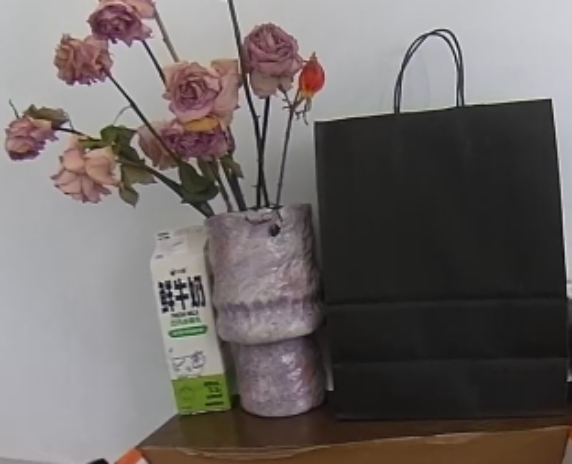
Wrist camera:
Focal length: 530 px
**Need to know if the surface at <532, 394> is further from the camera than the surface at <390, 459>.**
yes

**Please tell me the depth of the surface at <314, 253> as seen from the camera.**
622mm

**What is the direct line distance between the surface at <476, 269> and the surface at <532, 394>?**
145mm

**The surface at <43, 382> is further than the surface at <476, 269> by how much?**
385mm

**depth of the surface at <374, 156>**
552mm

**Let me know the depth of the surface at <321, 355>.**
629mm

